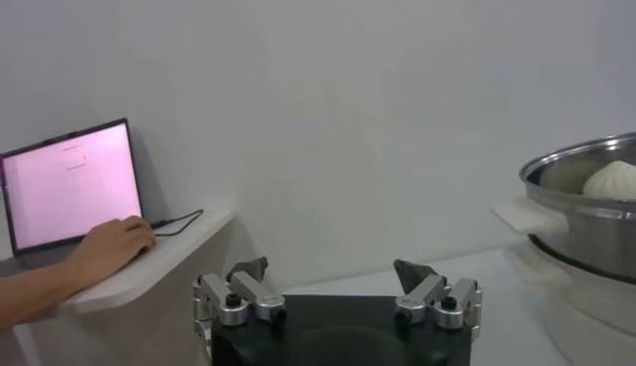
depth from camera for the laptop at pixel (69, 183) Answer: I'd estimate 725 mm.
Which one is deeper in the image, the spot at (200, 107) or the spot at (67, 263)? Answer: The spot at (200, 107) is more distant.
Of the spot at (486, 318) and the spot at (150, 310), which lies nearer to the camera? Answer: The spot at (486, 318) is closest.
How far from the camera would you say the spot at (554, 114) is? Answer: Somewhere near 603 mm.
What is the direct line distance between the laptop at pixel (69, 183) and the spot at (166, 46)? Answer: Around 378 mm.
Checking: how far is the spot at (166, 46) from my camera right now? Answer: About 672 mm.
